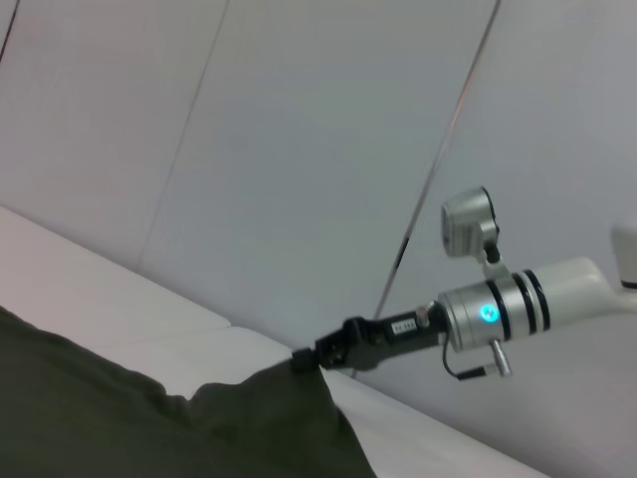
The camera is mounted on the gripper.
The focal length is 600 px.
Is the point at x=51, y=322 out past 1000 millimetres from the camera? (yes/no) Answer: no
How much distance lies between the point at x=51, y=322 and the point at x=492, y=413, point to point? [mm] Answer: ~520 millimetres
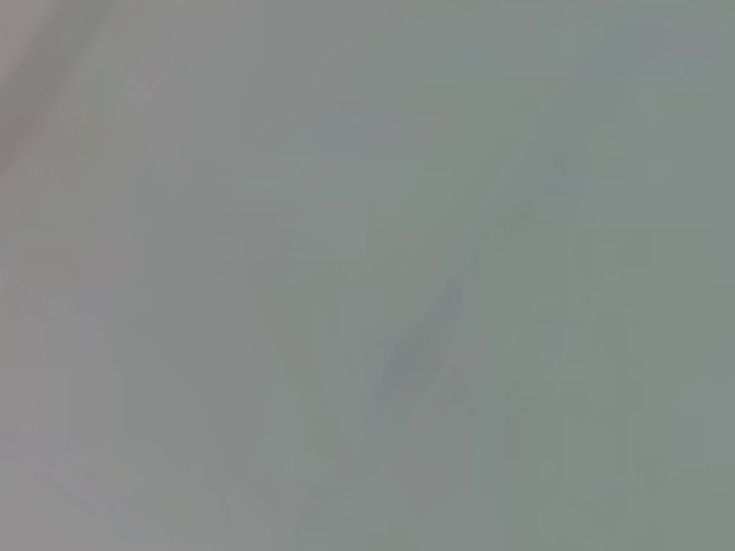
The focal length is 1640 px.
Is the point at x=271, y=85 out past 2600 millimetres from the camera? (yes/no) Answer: no
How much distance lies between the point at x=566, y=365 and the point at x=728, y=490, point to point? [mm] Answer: ~124 millimetres
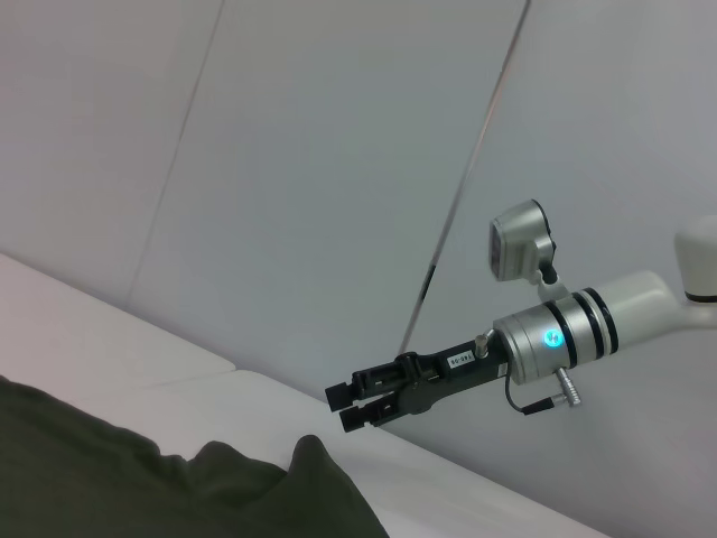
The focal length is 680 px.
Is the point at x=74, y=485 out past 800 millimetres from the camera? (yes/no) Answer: no
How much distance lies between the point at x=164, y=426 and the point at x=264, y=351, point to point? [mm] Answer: ~282 millimetres
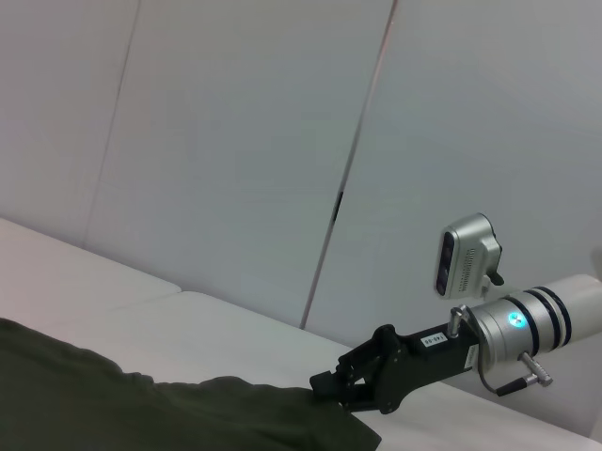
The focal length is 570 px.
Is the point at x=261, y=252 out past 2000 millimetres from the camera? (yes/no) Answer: no
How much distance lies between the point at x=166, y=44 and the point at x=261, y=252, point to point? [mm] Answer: ~343 millimetres
